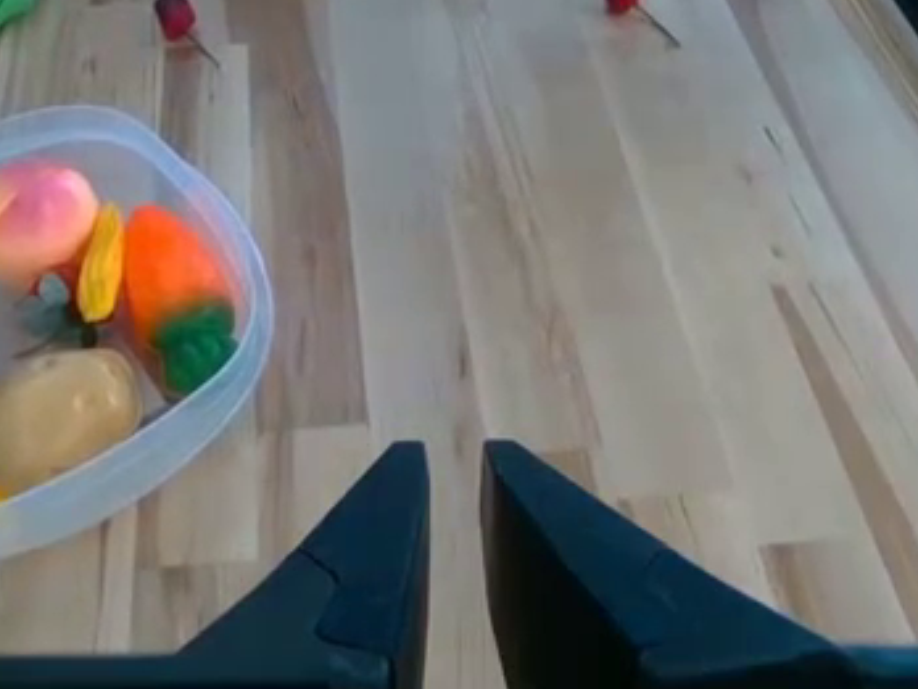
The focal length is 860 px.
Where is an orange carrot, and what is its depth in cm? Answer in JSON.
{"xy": [164, 273], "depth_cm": 32.4}
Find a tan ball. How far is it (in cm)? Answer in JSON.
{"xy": [59, 413], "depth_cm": 28.4}
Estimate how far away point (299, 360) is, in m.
0.346
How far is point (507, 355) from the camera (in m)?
0.349
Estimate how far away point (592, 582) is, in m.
0.068
